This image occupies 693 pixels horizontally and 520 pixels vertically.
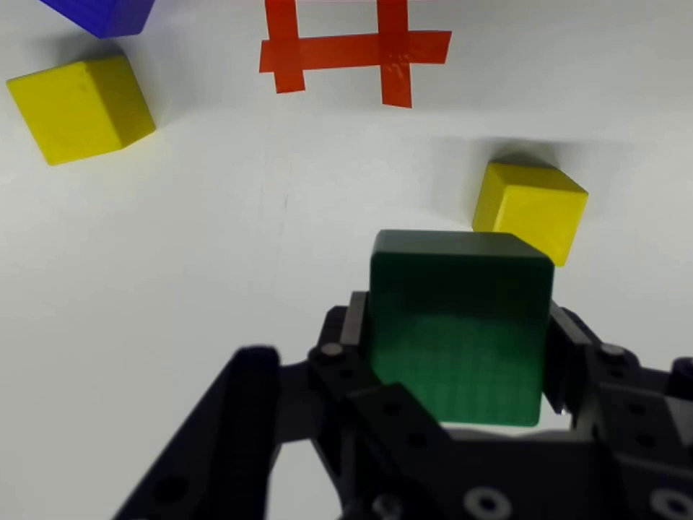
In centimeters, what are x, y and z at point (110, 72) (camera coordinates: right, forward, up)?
(-13.8, 29.0, 11.0)

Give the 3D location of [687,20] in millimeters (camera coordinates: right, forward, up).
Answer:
(200, 288, 141)

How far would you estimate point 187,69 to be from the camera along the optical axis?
0.314 metres

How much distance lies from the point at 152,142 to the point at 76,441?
313mm

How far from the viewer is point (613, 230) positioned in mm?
348

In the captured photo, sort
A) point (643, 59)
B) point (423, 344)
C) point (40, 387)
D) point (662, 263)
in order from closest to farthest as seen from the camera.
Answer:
point (423, 344) → point (643, 59) → point (662, 263) → point (40, 387)

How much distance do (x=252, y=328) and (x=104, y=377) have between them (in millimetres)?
147

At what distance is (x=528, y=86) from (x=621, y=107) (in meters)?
0.061

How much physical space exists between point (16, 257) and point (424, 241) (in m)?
0.359

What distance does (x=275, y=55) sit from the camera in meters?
0.308

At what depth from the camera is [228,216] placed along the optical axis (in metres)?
0.358

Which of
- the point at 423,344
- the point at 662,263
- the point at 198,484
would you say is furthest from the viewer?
the point at 662,263

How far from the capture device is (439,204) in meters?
0.346

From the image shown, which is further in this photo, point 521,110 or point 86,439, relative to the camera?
point 86,439

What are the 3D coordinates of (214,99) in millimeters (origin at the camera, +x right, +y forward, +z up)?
(-86, 322, 105)

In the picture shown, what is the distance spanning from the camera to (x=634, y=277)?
0.364m

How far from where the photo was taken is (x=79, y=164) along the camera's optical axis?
1.138 feet

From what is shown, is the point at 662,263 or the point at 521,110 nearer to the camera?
the point at 521,110

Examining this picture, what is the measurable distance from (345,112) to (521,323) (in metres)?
0.219

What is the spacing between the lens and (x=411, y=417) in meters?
0.091

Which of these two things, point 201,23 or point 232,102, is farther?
point 232,102

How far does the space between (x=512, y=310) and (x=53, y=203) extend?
1.136 feet

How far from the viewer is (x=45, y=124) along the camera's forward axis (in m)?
0.283
